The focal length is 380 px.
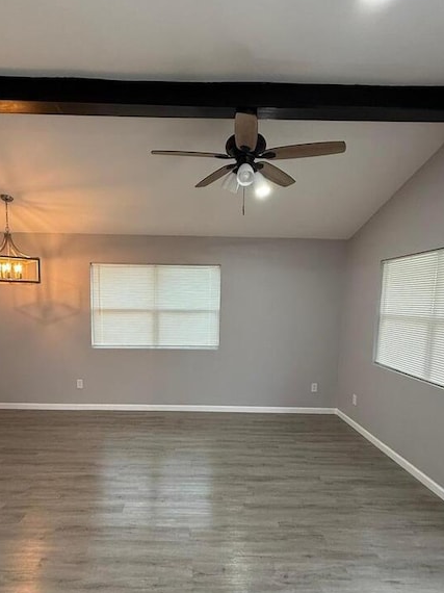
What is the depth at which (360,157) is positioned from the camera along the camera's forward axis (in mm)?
3784

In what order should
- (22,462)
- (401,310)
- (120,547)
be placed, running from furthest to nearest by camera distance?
(401,310)
(22,462)
(120,547)

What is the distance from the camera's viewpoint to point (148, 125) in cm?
331

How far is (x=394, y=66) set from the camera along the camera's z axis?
269cm

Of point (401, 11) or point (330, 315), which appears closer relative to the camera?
point (401, 11)

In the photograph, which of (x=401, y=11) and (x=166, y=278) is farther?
(x=166, y=278)

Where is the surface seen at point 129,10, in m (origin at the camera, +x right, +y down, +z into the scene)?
(-0.48, -1.41, 2.14)

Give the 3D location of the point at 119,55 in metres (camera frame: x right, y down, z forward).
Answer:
(-0.64, -1.43, 2.52)

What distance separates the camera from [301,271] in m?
5.45

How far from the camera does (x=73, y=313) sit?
5.22 metres

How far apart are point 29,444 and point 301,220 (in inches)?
161

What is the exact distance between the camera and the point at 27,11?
2.13 meters

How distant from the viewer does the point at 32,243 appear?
520 centimetres

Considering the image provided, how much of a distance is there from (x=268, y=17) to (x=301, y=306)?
12.1 feet

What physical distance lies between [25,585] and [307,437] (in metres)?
3.31

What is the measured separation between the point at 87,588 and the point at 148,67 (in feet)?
10.2

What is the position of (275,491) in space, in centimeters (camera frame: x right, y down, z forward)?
(44, 164, 303)

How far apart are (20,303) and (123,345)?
1.52m

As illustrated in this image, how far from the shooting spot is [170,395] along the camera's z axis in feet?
17.4

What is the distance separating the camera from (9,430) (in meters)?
4.27

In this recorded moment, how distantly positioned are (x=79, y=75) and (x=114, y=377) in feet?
12.0

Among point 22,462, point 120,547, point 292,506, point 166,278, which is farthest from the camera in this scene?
point 166,278
